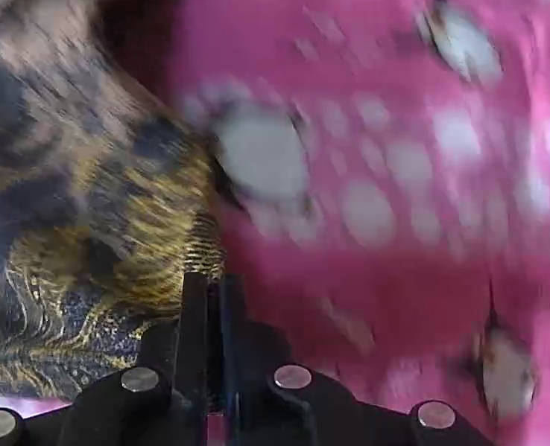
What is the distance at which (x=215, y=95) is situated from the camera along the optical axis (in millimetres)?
183

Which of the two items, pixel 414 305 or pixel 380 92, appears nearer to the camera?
pixel 414 305

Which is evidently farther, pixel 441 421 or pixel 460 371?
pixel 460 371

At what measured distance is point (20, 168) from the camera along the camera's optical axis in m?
0.195

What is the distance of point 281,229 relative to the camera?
0.539 feet

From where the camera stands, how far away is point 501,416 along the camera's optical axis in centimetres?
14.8

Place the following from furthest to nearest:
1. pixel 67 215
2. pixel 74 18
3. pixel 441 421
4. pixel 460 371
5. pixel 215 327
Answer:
pixel 74 18 > pixel 67 215 > pixel 460 371 > pixel 215 327 > pixel 441 421

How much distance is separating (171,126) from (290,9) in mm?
81

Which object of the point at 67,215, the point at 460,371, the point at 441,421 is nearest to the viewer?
the point at 441,421

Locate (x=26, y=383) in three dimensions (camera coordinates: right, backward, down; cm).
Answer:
(-9.0, -14.8, 6.3)

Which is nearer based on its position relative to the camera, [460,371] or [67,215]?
[460,371]

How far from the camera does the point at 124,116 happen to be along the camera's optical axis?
180 millimetres

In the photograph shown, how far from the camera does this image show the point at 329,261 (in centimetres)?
16.1

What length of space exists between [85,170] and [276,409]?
142mm

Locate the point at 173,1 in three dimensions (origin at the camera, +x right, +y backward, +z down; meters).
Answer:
(-0.049, -0.207, -0.111)

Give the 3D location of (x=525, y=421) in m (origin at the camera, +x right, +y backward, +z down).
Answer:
(0.097, -0.144, 0.076)

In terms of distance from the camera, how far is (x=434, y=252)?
0.160m

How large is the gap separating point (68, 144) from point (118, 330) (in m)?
0.093

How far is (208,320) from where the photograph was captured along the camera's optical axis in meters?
0.107

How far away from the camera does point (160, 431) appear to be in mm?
72

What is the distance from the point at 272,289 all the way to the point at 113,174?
78 millimetres

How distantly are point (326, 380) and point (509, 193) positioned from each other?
12.7 cm

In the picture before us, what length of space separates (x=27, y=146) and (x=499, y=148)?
21.4 centimetres
